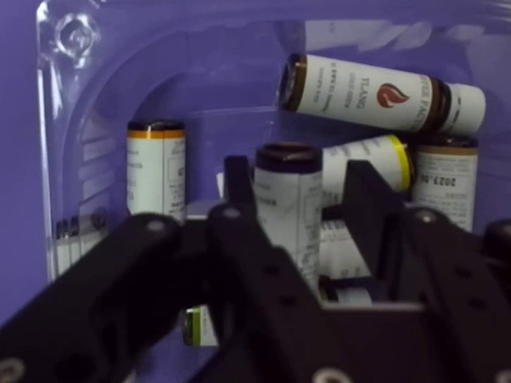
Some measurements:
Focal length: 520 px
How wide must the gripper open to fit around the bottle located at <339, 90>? 2.3 centimetres
